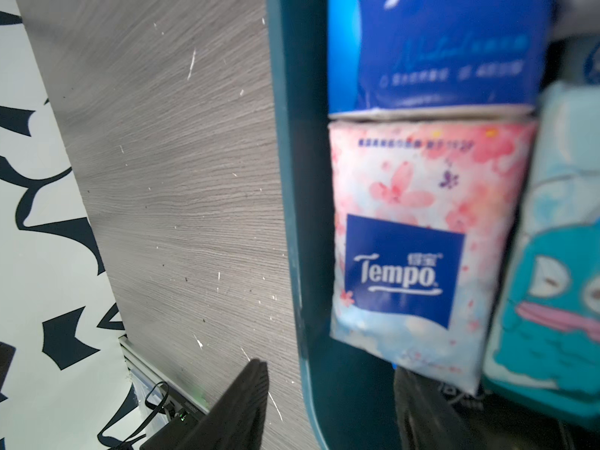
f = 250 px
Q: Is the pink-white packet at 410,241 within 2.6 cm of the gripper fingertips along a straight line? Write 1 for yes and 0 for no.
A: 0
Q: Which side of the blue packet at 437,54 are the gripper jaws on in the image, right or left?
A: left
Q: On screen, is the pink-white packet at 410,241 positioned down or up compared with the blue packet at 437,54?
A: down
